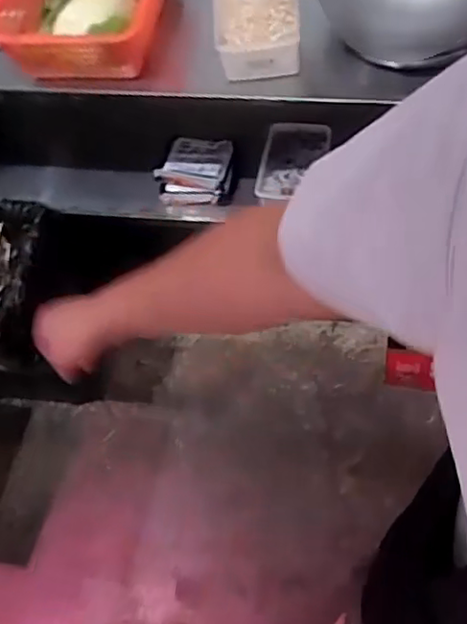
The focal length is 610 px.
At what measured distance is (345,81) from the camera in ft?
3.18

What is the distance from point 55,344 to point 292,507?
95.2 centimetres

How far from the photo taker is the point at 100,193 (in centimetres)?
136.0

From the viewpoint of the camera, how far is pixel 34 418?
1663mm

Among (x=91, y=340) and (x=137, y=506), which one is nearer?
(x=91, y=340)

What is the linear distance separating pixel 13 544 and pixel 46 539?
0.07m

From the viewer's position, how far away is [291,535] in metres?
1.41

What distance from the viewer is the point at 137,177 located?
4.367 ft

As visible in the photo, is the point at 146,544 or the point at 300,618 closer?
the point at 300,618

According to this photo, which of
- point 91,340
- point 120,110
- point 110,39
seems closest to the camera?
point 91,340

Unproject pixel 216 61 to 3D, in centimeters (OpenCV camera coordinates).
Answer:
(-2.1, -39.6, 98.5)

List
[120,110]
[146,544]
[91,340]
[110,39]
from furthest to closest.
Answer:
[146,544] → [120,110] → [110,39] → [91,340]

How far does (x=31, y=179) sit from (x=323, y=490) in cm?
99.0

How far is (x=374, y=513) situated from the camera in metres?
1.38

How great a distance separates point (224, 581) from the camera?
4.562 ft

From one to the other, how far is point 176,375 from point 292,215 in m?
1.29

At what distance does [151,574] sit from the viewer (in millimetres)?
1427

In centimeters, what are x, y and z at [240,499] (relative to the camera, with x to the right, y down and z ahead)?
(2.4, 45.2, 147.6)

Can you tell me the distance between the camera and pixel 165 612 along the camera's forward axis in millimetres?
1371

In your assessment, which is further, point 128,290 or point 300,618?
point 300,618

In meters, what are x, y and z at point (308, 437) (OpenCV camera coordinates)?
(0.189, 0.307, 1.476)

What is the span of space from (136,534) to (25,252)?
2.286ft

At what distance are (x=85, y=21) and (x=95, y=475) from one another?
1.04 meters
